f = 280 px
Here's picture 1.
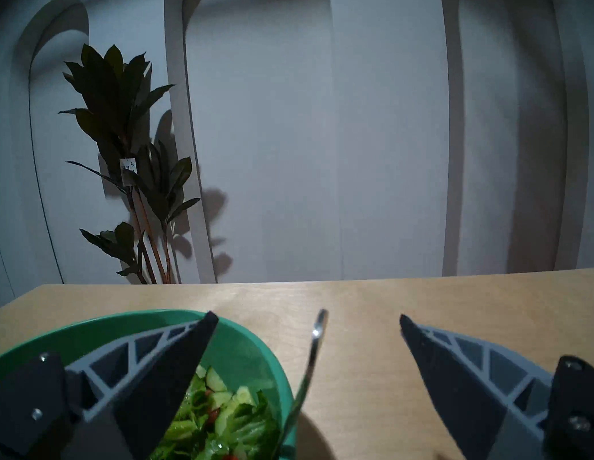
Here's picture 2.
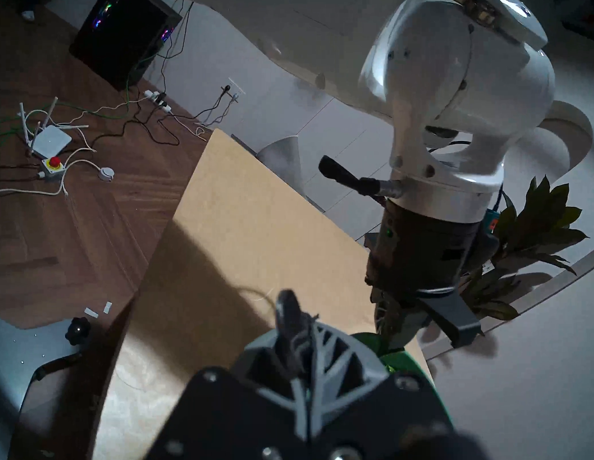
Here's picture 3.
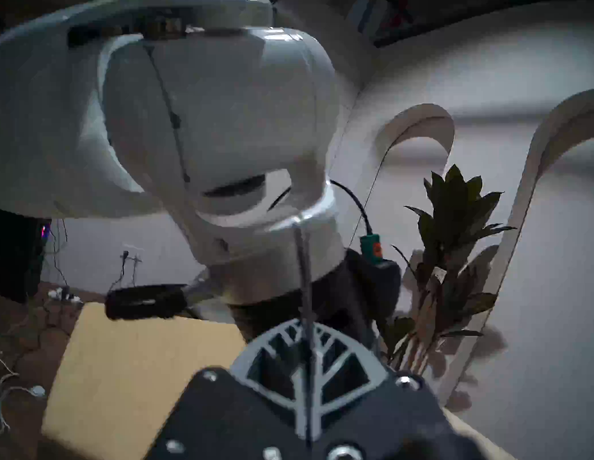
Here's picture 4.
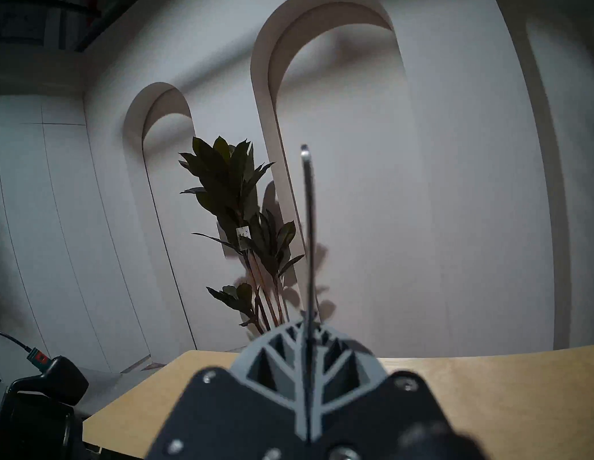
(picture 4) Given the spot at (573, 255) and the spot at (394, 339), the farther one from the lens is the spot at (394, 339).
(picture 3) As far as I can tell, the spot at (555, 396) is 1.0 m from the camera.
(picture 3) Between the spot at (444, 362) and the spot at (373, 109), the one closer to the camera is the spot at (444, 362).
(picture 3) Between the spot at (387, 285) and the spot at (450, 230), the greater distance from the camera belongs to the spot at (450, 230).
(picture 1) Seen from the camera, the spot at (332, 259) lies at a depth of 1.6 m.
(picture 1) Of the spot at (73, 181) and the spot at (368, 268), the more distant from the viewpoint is the spot at (73, 181).
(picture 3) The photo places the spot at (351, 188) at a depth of 2.4 m.
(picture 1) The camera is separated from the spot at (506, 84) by 1.3 m.
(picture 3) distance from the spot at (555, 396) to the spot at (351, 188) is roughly 2.0 m
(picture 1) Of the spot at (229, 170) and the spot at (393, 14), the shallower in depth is the spot at (393, 14).
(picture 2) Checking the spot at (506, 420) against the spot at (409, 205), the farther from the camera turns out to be the spot at (506, 420).
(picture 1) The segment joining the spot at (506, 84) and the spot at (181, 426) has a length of 1.8 m.
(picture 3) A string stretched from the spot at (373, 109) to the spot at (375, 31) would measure 1.9 m.
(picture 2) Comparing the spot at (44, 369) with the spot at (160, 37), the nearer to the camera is the spot at (44, 369).
